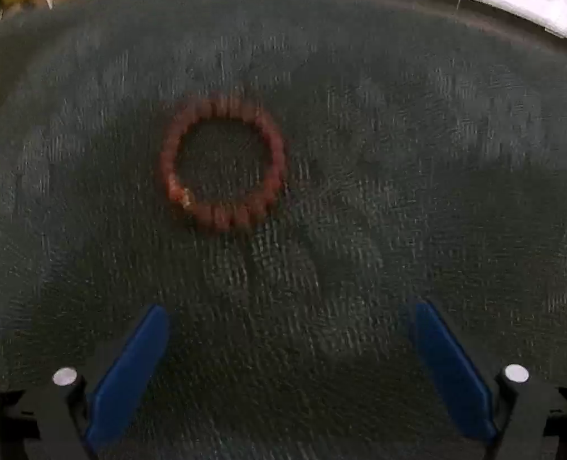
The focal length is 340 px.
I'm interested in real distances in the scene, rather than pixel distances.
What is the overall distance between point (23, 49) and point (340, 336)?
0.37 meters

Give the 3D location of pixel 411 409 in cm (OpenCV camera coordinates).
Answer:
(4.4, 6.4, 10.3)

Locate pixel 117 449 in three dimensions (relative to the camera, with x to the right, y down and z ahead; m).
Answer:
(-0.061, 0.081, 0.095)

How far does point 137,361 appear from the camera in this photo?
8.9cm

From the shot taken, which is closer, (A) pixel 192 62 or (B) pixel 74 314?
(B) pixel 74 314

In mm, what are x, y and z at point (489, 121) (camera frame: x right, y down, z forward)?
(123, -64, 169)

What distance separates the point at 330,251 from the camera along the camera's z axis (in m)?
0.13

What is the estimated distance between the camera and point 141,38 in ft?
0.70

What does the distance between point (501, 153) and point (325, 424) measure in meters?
0.16

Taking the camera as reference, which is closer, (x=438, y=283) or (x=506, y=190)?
(x=438, y=283)

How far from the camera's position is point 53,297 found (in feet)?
0.40

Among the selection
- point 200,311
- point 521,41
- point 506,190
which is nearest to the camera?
point 200,311

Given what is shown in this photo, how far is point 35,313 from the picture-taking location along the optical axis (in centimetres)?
11.8

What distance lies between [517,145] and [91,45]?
0.31 metres

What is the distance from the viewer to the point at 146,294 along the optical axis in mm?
124

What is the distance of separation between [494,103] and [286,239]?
16.3 cm

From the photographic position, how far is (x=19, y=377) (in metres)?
0.10

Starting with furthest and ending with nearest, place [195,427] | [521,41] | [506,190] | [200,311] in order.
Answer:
[521,41] → [506,190] → [200,311] → [195,427]

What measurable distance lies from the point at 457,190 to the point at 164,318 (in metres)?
0.14

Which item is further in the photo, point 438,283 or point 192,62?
point 192,62

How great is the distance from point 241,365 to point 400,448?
0.06 m

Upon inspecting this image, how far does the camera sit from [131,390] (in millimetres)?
82

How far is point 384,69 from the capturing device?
0.19 meters
